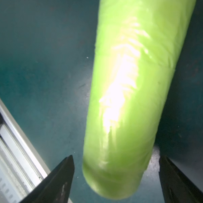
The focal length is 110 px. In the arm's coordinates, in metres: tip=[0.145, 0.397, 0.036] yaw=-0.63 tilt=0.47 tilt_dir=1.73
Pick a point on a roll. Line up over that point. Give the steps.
Roll: at (131, 98)
Spot straight below the gripper: (118, 165)
Gap right in the picture: about 0.013 m
Gap up in the picture: about 0.055 m
Picture right, in the arm's axes = (cos(yaw), sin(yaw)) = (cos(-0.63), sin(-0.63)) = (0.808, -0.589)
Picture up, in the arm's axes = (-sin(yaw), cos(yaw)) = (0.589, 0.808)
Move = gap right * picture right + gap up * picture up = 0.013 * (0.808, -0.589) + 0.055 * (0.589, 0.808) = (0.043, 0.037) m
Target = tip + move = (0.145, 0.397) + (0.043, 0.037) = (0.188, 0.434) m
Length of the move = sqrt(0.043^2 + 0.037^2) = 0.057 m
Lined up before the move (within 0.02 m)? 0.057 >= 0.02, so no
